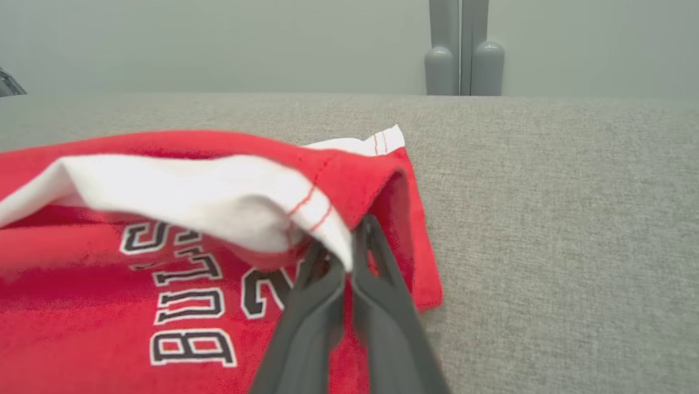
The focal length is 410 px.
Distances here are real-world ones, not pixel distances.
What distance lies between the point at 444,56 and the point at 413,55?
45mm

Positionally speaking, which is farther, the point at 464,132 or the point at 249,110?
the point at 249,110

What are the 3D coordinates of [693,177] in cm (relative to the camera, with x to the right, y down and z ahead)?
(16.9, -1.0, 20.1)

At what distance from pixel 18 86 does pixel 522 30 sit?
1064mm

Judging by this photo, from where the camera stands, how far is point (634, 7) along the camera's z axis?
1.536 feet

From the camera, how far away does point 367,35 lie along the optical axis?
0.580 m

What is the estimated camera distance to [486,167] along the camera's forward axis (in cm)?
22.6

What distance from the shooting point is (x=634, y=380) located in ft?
0.471

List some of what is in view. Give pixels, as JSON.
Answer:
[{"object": "garment", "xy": [52, 326]}]

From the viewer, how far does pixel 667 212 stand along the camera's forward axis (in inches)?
7.45

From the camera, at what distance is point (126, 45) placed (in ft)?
2.373

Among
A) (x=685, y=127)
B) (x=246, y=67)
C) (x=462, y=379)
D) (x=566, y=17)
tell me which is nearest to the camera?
(x=462, y=379)

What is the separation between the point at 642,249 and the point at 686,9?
44.0 centimetres

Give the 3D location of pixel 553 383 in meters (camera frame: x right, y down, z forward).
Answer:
(0.073, 0.066, 0.146)

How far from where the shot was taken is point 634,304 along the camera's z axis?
6.37 inches

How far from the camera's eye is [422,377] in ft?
0.203

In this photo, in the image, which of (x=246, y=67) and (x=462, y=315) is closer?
(x=462, y=315)

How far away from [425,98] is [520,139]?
7.5cm
